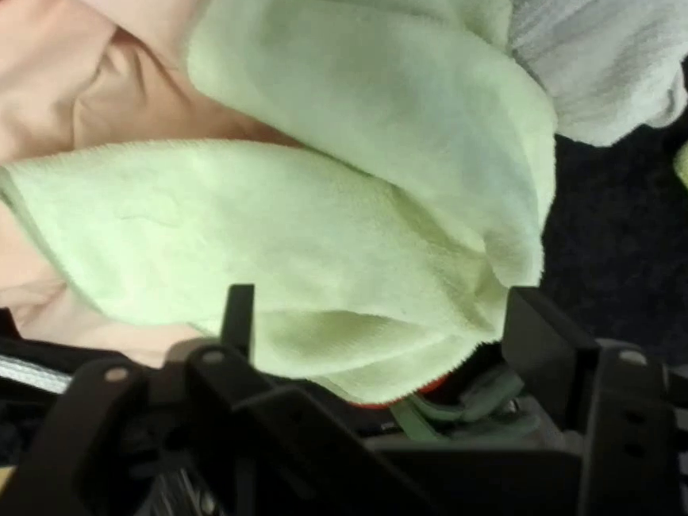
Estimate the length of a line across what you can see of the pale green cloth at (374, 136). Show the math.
Real size ≈ 19.5 cm
Edge pixels: (173, 321), (509, 13)
Size in the image = √((509 - 173)² + (321 - 13)²) = 456 px
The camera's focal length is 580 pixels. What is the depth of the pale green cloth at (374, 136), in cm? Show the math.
Distance = focal length · real size / size in the image = 580 · 19.5 / 456 = 24.8 cm
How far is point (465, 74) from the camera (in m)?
0.24
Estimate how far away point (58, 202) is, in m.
0.23
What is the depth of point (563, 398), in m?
0.13
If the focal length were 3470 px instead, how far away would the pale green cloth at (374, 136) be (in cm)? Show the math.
Distance = focal length · real size / size in the image = 3470 · 19.5 / 456 = 148.4 cm
